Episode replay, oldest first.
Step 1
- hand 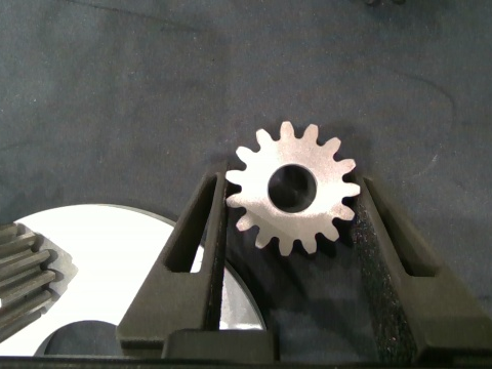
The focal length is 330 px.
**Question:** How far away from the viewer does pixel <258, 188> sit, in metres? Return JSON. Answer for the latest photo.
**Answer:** {"value_m": 0.111}

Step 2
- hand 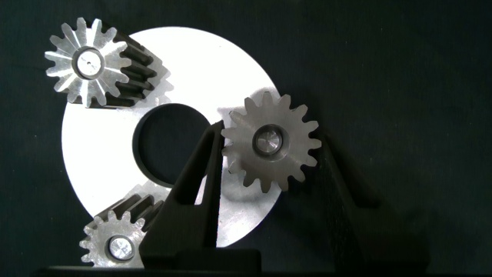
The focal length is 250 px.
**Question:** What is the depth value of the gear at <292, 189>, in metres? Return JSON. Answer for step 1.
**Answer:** {"value_m": 0.126}

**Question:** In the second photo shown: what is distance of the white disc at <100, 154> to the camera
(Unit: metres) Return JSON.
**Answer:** {"value_m": 0.148}

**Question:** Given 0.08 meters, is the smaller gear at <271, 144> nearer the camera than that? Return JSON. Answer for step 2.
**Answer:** {"value": false}

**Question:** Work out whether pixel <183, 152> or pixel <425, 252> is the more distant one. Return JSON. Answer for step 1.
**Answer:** {"value": "pixel <183, 152>"}

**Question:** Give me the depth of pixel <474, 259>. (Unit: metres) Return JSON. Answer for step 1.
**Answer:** {"value_m": 0.125}

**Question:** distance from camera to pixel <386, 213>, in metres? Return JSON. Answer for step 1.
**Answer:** {"value_m": 0.099}

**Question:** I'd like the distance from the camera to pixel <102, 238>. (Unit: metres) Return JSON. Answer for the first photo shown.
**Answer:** {"value_m": 0.123}

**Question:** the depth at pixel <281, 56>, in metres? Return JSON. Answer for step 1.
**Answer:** {"value_m": 0.125}

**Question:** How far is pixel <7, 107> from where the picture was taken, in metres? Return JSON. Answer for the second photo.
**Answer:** {"value_m": 0.155}

